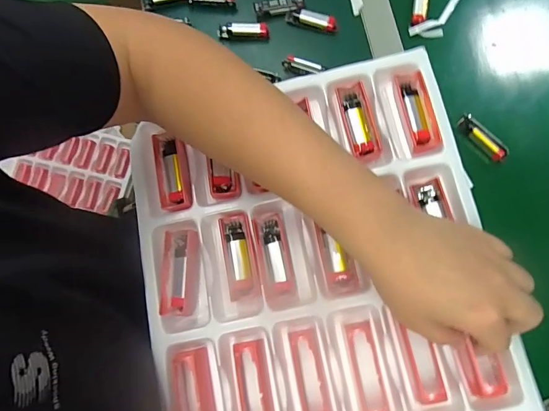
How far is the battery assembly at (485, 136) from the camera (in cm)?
45.9
